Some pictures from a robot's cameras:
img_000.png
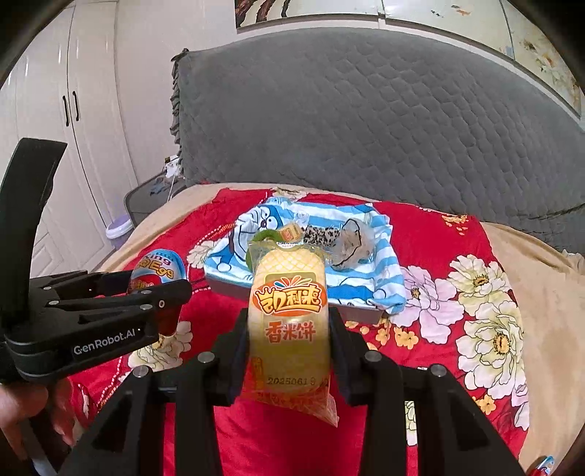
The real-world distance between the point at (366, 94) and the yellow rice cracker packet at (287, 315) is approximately 683 mm.
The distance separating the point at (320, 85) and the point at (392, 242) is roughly 513 mm.
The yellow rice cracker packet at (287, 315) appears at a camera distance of 104 mm.
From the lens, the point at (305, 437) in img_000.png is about 196 mm away.
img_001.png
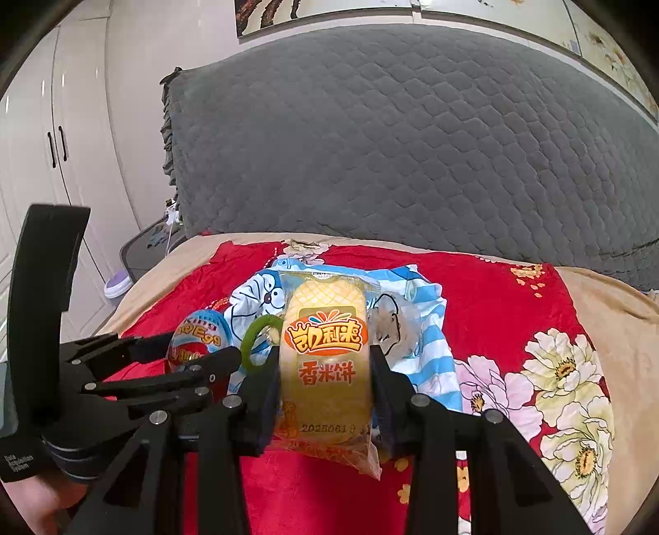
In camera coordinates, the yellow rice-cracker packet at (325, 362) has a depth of 102 mm.
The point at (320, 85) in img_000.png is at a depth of 535 mm.
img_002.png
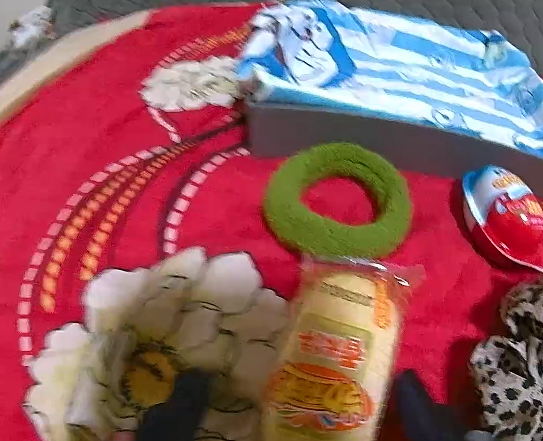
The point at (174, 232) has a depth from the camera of 155 mm.
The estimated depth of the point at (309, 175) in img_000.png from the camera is 700 mm.
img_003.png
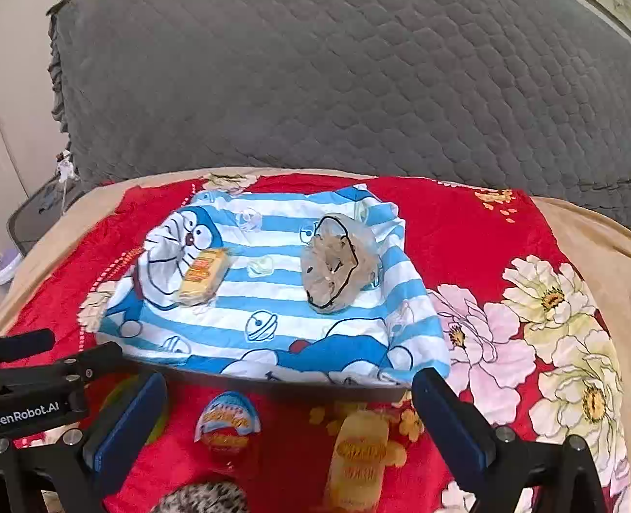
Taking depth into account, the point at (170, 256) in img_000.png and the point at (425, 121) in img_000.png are 710 mm apart.
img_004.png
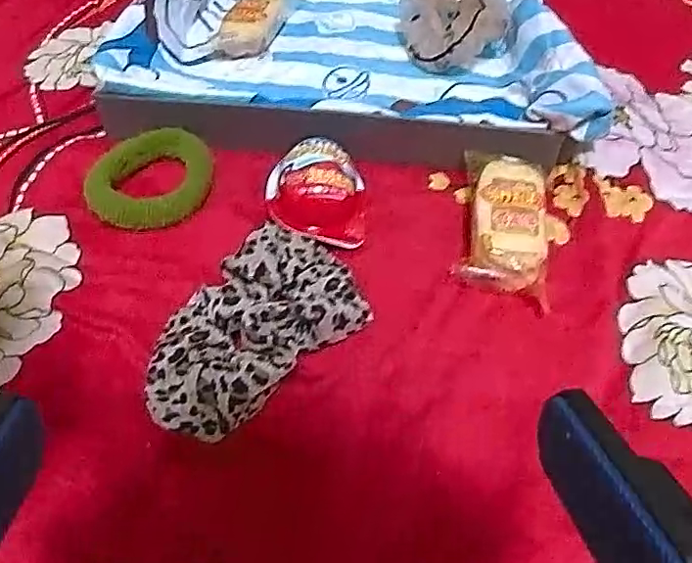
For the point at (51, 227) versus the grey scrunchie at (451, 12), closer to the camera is the point at (51, 227).
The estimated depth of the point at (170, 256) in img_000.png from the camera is 167 mm.
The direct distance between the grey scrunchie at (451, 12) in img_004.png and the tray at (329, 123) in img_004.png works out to 155 mm.
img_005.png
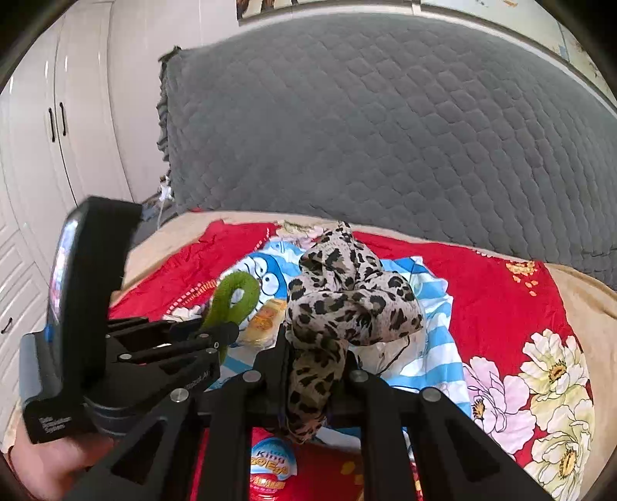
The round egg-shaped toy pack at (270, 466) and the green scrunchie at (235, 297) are 165 mm apart.
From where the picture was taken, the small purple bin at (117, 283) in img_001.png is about 950 mm away.
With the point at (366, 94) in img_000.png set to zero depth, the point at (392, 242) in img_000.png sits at -67 mm.
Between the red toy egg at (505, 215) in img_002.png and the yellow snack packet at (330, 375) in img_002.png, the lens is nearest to the yellow snack packet.
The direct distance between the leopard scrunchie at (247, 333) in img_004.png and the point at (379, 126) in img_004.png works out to 166 mm.
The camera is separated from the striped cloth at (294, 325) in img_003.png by 298 mm.
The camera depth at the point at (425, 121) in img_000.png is 484 mm.
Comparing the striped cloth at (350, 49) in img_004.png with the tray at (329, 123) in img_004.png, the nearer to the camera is the tray.
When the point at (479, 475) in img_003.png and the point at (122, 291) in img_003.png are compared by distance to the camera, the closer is the point at (479, 475) in img_003.png.
